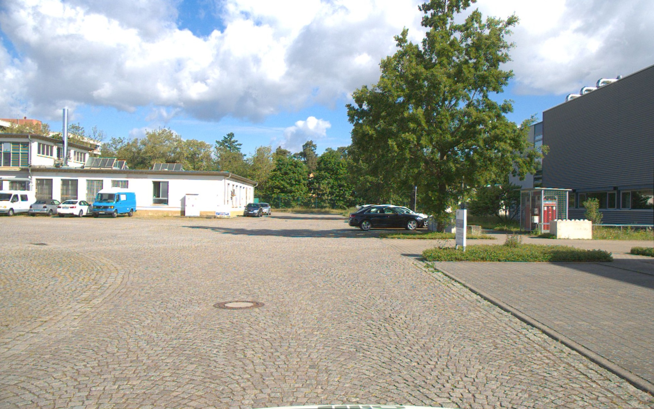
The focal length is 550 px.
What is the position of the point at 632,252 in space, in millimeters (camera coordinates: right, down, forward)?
(9963, 1615, 18239)

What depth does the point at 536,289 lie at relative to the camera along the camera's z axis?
10.2m

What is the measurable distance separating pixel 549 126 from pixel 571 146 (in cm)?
432

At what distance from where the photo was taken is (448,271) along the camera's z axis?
42.3ft

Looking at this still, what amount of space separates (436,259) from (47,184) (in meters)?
49.2

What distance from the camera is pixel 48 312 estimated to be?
8.20m

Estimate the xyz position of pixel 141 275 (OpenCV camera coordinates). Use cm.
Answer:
(-424, 157, 1225)

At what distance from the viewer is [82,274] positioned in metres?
12.3

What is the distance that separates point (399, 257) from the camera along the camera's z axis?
16535mm

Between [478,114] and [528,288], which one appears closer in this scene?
[528,288]

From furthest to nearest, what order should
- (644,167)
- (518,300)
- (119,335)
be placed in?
(644,167) → (518,300) → (119,335)

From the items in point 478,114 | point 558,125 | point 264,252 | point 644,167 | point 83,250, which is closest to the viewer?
point 264,252

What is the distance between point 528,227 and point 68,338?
88.4 feet

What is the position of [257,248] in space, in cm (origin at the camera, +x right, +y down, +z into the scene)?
(-267, 160, 1952)

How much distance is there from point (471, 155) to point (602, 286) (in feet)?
46.6

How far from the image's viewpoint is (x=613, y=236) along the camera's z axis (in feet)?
81.6

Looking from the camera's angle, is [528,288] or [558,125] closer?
[528,288]

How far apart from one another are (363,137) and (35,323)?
19.1m

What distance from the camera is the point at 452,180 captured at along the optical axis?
25302 mm

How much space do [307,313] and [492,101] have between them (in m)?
19.8

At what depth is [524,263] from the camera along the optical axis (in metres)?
14.7

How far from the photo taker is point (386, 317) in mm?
7650
